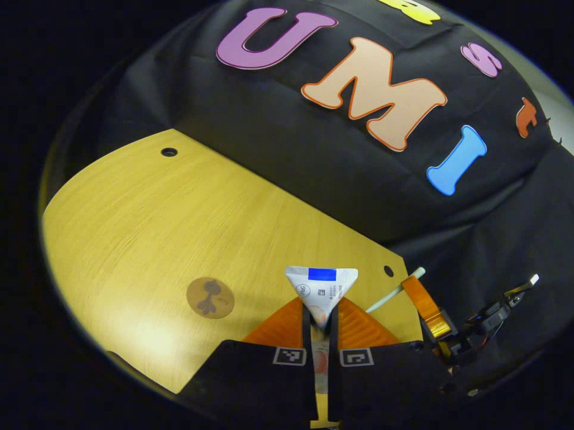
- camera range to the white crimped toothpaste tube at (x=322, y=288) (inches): 4.5
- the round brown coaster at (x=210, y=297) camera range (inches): 11.6
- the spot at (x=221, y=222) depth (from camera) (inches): 17.1
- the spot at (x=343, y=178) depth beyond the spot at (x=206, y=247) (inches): 8.1
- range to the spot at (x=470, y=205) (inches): 20.1
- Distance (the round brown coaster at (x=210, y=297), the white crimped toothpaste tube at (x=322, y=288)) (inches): 10.6
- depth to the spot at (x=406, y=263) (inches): 29.5
